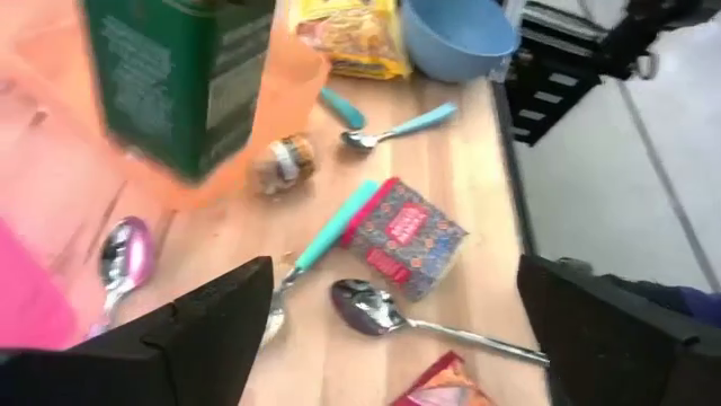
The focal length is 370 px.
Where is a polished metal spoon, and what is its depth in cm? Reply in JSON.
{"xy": [128, 255], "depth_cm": 24.6}
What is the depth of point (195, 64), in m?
0.105
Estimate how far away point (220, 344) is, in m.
0.075
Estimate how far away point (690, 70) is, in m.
2.874
